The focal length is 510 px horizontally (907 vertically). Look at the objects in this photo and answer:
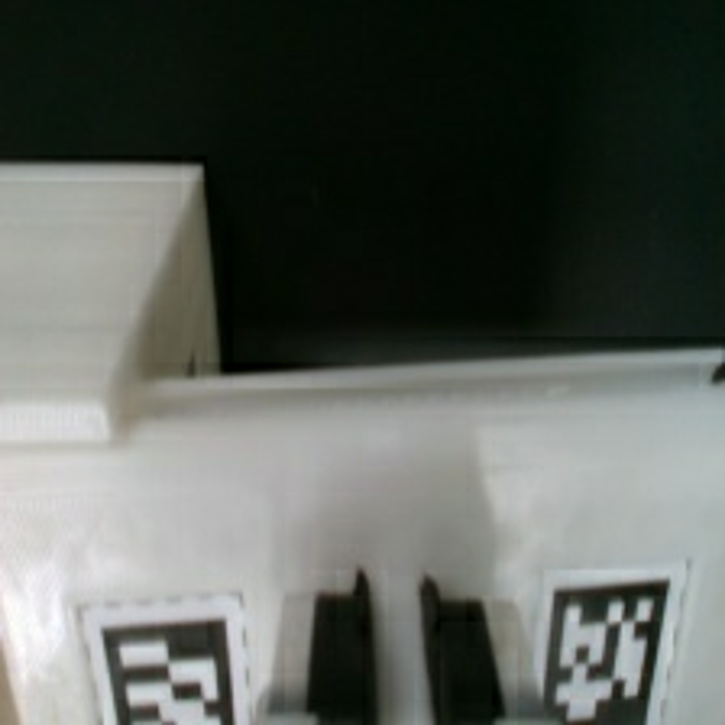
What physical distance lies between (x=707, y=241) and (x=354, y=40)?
9.4 cm

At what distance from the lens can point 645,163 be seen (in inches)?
4.91

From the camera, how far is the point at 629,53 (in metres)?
0.117

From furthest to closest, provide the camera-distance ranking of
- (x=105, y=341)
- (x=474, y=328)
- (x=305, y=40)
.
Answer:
(x=474, y=328), (x=305, y=40), (x=105, y=341)

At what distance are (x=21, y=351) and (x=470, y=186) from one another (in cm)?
9.4

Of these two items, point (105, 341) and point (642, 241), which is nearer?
point (105, 341)

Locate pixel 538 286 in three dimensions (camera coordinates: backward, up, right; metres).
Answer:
(-0.133, 0.010, 0.044)

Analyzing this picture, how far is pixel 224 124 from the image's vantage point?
0.118 meters

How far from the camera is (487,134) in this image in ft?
0.397

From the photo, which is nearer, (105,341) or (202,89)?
(105,341)

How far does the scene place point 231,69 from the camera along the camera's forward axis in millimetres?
115

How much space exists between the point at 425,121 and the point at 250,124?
41mm

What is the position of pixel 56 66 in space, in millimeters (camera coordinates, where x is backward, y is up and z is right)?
(-113, 36, -68)

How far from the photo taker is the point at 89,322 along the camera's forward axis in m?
0.079

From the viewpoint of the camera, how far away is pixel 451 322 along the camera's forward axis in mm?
135

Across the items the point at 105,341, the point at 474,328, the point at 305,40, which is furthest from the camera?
the point at 474,328

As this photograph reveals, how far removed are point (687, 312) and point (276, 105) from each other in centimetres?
11.1

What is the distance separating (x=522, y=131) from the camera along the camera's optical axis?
0.121m

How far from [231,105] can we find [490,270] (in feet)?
0.220

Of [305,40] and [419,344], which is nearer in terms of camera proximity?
[305,40]

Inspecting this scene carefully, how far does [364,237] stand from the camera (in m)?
0.127

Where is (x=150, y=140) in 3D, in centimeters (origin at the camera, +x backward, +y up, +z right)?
(-11.8, 2.8, -5.0)

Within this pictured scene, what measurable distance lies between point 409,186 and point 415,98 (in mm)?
12
